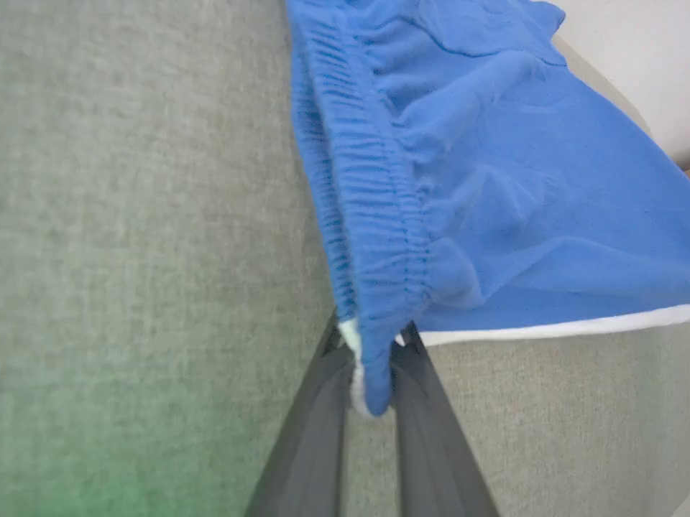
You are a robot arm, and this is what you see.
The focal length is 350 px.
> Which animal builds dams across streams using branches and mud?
Beavers build dams from branches and mud.
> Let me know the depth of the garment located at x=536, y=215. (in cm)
14.7 centimetres
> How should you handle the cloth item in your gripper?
Lift slowly, without yanking the gathered band
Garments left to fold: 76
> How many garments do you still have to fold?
I still have 76 garments to fold.
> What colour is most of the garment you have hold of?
Bright blue
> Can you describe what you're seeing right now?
I see my gripper pinching the gathered edge of a piece of clothing over a fabric-covered surface.
